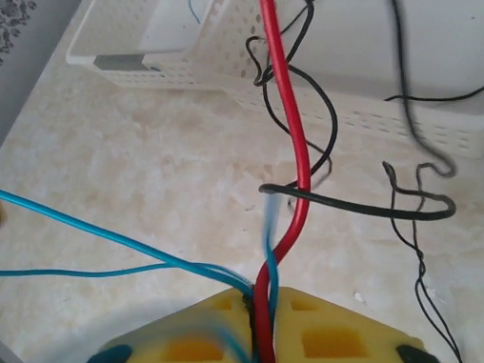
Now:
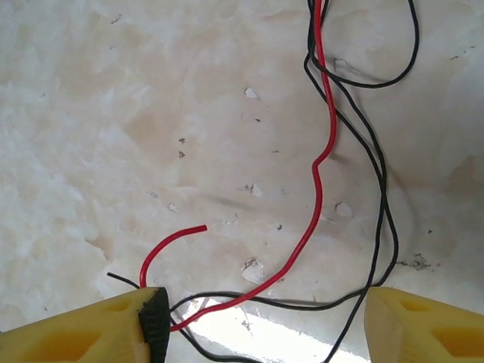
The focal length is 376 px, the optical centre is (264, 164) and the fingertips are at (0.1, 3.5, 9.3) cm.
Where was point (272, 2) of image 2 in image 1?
[379, 230]
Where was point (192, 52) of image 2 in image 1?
[312, 252]
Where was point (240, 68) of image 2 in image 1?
[350, 274]
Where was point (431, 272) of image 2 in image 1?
out of view
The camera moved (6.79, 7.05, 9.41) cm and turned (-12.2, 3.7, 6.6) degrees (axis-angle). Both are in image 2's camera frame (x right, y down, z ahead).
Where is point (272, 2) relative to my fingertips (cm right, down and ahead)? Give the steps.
Same point in image 1: (379, 230)
Lens distortion: small
Corrected for the turn = (379, 230) rotated by (12.2, -3.7, -6.6) degrees = (354, 137)
Parallax in y = 137 − 2 = 135 px
Pixels from centre = 137 − 164 = -27 px
Depth = (focal length × move down − pixels from centre × move ahead) / parallax = (376 × 7.05 − (-27) × 9.41) / 135 = (2650.8 − (-254.07)) / 135 = 2904.87 / 135 = 21.5 cm
Right of the camera = (x − centre x) × depth / focal length = (272 − 264) × 21.5 / 376 = 0.5 cm
Down from the camera = (y − centre y) × depth / focal length = (2 − 164) × 21.5 / 376 = -9.3 cm
From the fingertips = (right, down, depth) − fingertips = (0.5, -9.3, 21.5) − (0.1, 3.5, 9.3) = (0.4, -12.8, 12.2) cm
Would closing now pinch that exact spot? no
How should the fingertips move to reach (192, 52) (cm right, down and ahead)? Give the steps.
Same point in image 1: (312, 252)
Lens distortion: small
Corrected for the turn = (312, 252) rotated by (12.2, -3.7, -6.6) degrees = (292, 166)
Parallax in y = 166 − 52 = 114 px
Pixels from centre = 166 − 164 = 2 px
Depth = (focal length × move down − pixels from centre × move ahead) / parallax = (376 × 7.05 − 2 × 9.41) / 114 = (2650.8 − 18.82) / 114 = 2631.98 / 114 = 23.1 cm
Right of the camera = (x − centre x) × depth / focal length = (192 − 264) × 23.1 / 376 = -4.4 cm
Down from the camera = (y − centre y) × depth / focal length = (52 − 164) × 23.1 / 376 = -6.9 cm
From the fingertips = (right, down, depth) − fingertips = (-4.4, -6.9, 23.1) − (0.1, 3.5, 9.3) = (-4.5, -10.4, 13.8) cm
Would closing now pinch that exact spot? no
